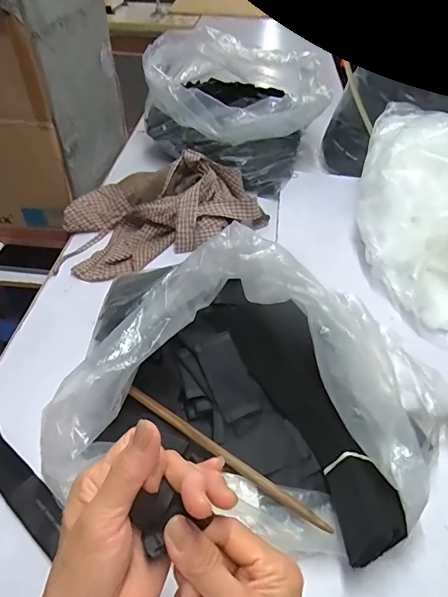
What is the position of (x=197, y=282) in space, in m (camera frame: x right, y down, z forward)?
(-0.031, -0.020, 0.516)

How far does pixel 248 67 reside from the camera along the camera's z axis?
102.2cm

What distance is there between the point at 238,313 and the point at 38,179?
0.61m

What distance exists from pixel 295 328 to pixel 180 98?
607 millimetres

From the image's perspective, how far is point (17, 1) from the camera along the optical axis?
2.061 feet

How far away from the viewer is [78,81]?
0.83 meters

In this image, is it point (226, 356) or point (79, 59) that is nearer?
point (226, 356)

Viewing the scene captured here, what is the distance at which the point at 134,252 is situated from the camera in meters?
0.78

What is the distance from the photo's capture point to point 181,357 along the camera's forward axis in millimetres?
552

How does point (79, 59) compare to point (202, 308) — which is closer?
point (202, 308)

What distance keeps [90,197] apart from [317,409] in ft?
1.97

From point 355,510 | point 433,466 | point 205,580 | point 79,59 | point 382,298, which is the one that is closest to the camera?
point 205,580

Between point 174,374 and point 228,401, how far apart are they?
7.9cm

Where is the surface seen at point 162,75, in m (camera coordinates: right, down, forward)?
(-0.135, -0.491, 0.956)

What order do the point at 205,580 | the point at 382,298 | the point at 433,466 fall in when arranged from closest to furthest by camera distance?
1. the point at 205,580
2. the point at 433,466
3. the point at 382,298

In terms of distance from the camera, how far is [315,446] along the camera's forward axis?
1.585 feet

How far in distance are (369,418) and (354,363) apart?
0.190 ft

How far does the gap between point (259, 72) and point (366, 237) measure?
0.56 meters

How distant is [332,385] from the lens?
1.549 feet

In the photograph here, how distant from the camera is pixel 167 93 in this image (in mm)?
915

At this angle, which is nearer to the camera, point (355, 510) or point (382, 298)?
point (355, 510)

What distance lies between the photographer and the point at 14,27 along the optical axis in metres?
0.63

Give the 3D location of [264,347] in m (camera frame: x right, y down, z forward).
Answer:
(0.051, 0.061, 0.538)
